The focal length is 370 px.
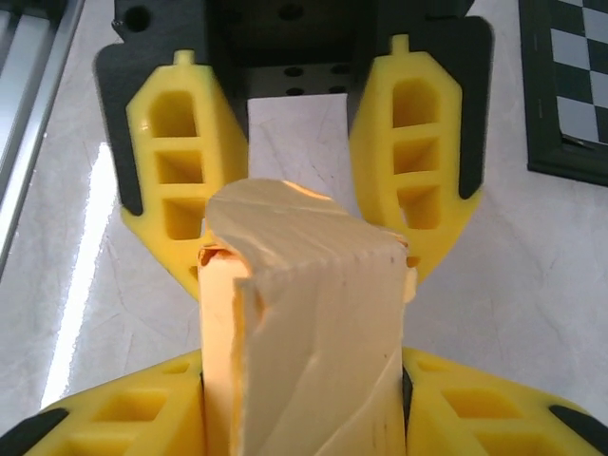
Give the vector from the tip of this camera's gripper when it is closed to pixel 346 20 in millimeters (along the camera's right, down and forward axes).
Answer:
(11, -91, 7)

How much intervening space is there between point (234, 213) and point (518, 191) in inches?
14.44

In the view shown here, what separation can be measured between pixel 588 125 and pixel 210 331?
1.351 feet

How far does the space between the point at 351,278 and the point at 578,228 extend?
39.8cm

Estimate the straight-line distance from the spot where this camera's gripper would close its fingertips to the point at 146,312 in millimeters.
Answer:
213

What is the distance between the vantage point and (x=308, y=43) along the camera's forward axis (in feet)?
0.363

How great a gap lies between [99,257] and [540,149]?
0.399 metres

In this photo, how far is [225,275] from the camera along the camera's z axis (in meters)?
0.062

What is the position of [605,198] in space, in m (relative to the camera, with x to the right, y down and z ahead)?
(0.312, -0.032, 0.376)

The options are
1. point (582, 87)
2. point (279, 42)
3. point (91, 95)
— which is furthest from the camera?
point (582, 87)

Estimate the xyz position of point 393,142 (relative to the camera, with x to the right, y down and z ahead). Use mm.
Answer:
(21, -20, 85)

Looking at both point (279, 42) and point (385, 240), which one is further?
point (279, 42)

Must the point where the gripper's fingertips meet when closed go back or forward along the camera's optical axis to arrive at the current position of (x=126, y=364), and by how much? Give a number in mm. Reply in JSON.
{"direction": "forward", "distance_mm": 167}

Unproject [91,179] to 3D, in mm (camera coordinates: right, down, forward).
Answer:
(-162, -39, 289)

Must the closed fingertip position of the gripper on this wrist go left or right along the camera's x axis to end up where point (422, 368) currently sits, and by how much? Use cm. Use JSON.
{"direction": "right", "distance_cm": 2.5}

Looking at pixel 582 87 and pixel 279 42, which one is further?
pixel 582 87

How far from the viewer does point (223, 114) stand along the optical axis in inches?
3.65

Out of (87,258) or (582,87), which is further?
(582,87)

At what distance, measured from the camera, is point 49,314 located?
259 millimetres

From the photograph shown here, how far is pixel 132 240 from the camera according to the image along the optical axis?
11.12 inches

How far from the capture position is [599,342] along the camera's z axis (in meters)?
0.332

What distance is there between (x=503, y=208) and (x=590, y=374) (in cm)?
16.1

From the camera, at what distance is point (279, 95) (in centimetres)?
13.7

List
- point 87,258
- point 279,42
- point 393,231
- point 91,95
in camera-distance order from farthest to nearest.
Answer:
point 91,95
point 87,258
point 279,42
point 393,231

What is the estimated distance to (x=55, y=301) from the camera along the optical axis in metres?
0.262

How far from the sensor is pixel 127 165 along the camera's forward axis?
8.7 centimetres

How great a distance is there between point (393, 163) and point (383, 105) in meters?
0.014
